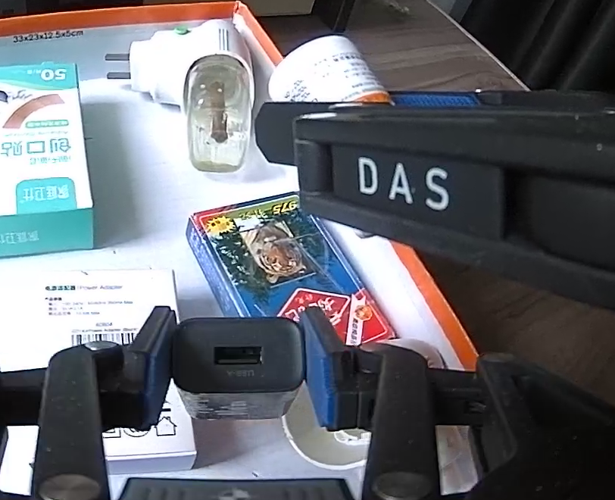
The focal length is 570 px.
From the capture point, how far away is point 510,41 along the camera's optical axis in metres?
0.794

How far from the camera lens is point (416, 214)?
84 millimetres

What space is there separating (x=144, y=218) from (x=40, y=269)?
0.056 meters

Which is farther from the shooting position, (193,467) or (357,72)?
(193,467)

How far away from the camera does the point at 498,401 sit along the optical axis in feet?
0.284

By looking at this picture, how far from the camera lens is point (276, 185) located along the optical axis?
0.293 meters

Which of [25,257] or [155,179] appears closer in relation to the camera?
[25,257]

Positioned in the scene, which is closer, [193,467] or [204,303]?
[193,467]

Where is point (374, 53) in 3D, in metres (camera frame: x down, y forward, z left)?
(-0.149, 0.412, -0.054)

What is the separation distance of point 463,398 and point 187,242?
18.4 centimetres

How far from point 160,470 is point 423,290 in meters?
0.122

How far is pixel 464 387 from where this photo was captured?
9.8 cm

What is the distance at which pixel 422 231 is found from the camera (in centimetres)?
8.4

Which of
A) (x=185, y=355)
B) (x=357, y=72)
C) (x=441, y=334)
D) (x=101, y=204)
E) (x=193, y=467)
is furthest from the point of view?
(x=101, y=204)

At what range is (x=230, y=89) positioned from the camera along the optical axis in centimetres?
27.5

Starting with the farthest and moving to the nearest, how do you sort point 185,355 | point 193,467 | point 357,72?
point 193,467 > point 357,72 > point 185,355

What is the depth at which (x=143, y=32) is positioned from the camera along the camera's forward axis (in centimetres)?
29.3

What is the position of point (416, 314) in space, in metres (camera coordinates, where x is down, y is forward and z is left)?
(0.027, 0.231, -0.046)

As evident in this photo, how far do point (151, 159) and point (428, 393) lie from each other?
226 millimetres

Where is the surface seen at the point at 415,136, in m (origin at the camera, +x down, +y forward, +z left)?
(-0.016, 0.079, -0.016)

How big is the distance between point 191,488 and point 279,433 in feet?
0.511

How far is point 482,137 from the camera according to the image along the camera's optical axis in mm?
69
